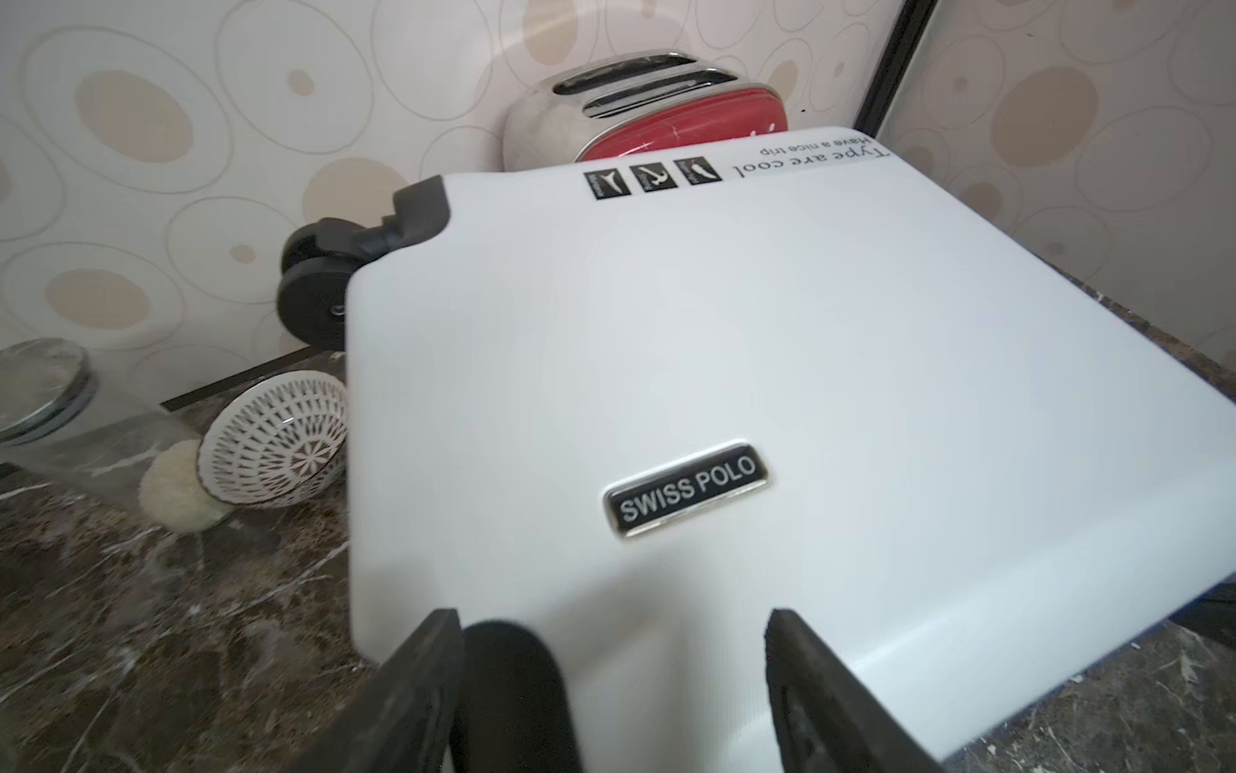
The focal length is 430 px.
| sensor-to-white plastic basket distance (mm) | 374 |
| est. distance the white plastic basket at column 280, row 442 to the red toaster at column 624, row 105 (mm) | 396 |
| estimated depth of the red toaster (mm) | 358 |
